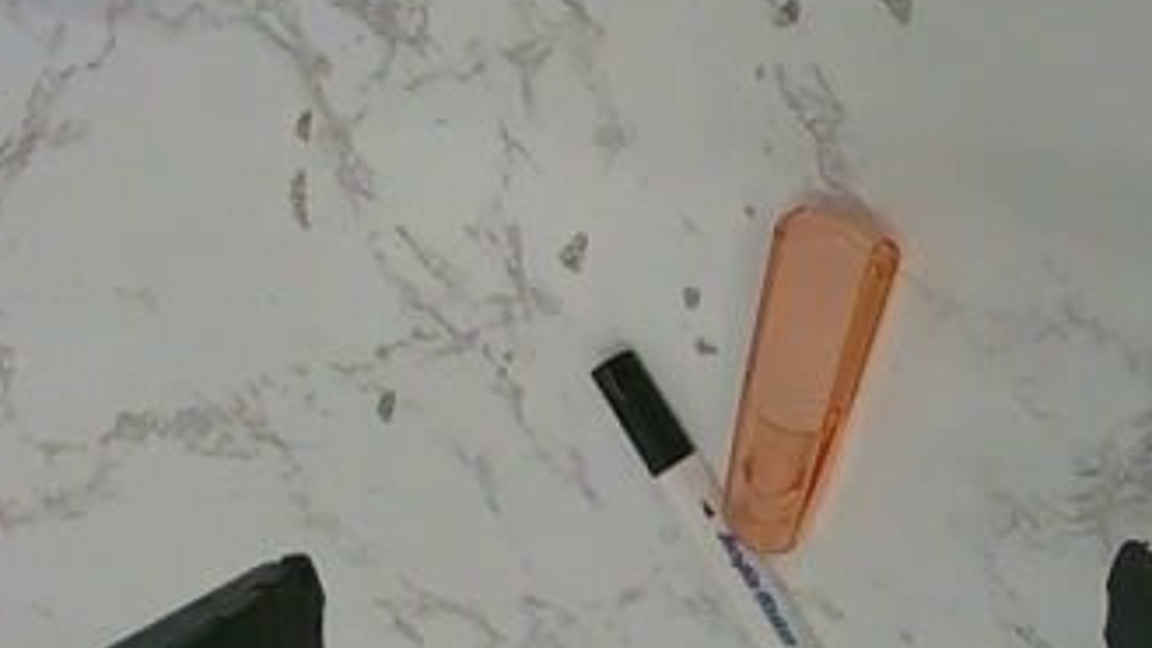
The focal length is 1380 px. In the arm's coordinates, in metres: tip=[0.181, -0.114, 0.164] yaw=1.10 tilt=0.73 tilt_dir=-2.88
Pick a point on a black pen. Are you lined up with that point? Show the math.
Black pen: at (779, 639)
Going straight down, the gripper lands at: (1119, 260)
Gap right in the image ~ -0.072 m
Gap up in the image ~ -0.102 m
Image right, in the arm's axes = (cos(yaw), sin(yaw)) = (cos(1.10), sin(1.10)) = (0.454, 0.891)
Image up, in the arm's axes = (-sin(yaw), cos(yaw)) = (-0.891, 0.454)
Move = gap right * image right + gap up * image up = -0.072 * (0.454, 0.891) + (-0.102) * (-0.891, 0.454) = (0.058, -0.110) m
Target = tip + move = (0.181, -0.114) + (0.058, -0.110) = (0.239, -0.224) m
Length of the move = sqrt(0.058**2 + (-0.110)**2) = 0.124 m
Lined up (within 0.02 m)? 0.124 >= 0.02, so no
